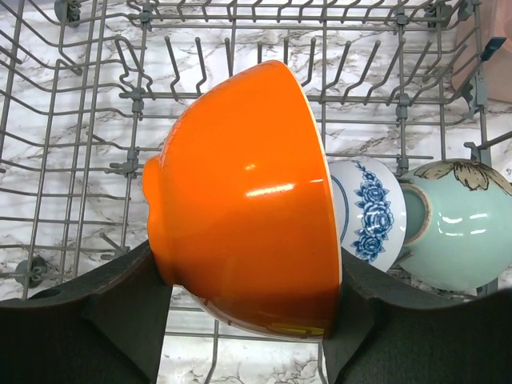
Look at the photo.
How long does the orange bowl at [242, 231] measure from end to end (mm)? Roughly 91 millimetres.
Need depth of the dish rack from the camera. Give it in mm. Roughly 403 millimetres.
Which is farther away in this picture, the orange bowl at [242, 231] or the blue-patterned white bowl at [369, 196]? The blue-patterned white bowl.
